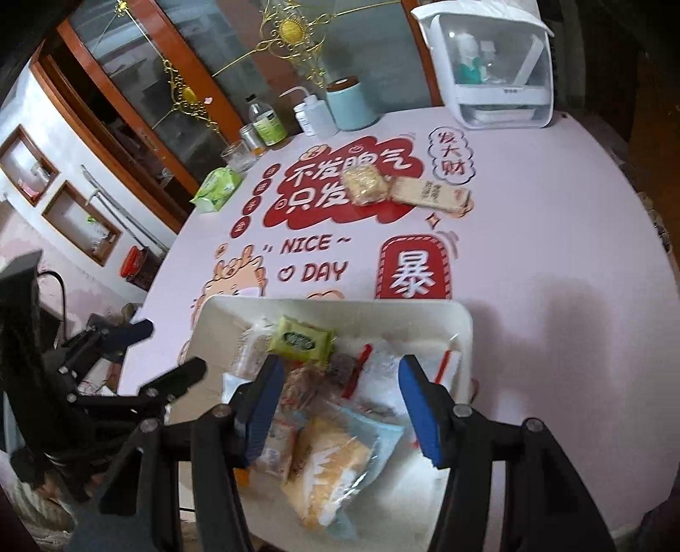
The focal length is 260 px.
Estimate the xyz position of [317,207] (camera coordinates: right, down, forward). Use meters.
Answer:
(-0.042, -0.152, 0.450)

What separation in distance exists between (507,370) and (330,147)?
1.926ft

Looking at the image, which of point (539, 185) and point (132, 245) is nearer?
point (539, 185)

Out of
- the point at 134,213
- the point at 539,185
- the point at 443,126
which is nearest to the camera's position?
the point at 539,185

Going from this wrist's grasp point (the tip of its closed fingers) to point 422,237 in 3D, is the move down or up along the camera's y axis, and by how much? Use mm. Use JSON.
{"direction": "up", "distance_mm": 112}

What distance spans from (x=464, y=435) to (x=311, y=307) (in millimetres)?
210

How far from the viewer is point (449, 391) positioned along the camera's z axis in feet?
0.635

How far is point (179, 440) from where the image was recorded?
6.3 centimetres

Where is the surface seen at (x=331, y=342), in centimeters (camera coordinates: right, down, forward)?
(-1.0, 5.7, 29.2)

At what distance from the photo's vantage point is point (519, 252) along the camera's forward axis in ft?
0.889

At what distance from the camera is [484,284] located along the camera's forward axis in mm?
272

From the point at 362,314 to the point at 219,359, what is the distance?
0.213 meters

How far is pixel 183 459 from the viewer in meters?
0.062

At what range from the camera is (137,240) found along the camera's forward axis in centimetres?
124.7

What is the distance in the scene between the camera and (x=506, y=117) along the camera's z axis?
0.365m

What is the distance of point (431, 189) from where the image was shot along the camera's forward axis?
34.9 centimetres

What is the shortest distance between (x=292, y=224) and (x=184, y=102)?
75.9 centimetres

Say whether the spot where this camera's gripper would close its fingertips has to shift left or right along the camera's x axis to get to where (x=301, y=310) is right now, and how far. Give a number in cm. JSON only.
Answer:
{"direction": "left", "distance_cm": 4.3}

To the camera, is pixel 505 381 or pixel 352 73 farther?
pixel 352 73

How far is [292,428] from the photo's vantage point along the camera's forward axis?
0.749 feet

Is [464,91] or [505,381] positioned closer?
[505,381]

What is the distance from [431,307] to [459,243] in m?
0.154

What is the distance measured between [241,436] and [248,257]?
42.1 centimetres

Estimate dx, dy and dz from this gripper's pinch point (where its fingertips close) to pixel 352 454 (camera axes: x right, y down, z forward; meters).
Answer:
(0.009, 0.093, 0.050)

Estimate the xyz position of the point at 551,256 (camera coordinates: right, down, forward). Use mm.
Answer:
(270, -46, 250)

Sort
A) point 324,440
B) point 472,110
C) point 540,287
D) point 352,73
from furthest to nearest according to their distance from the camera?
1. point 352,73
2. point 472,110
3. point 540,287
4. point 324,440

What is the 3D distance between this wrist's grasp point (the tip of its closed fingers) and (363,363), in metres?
0.148
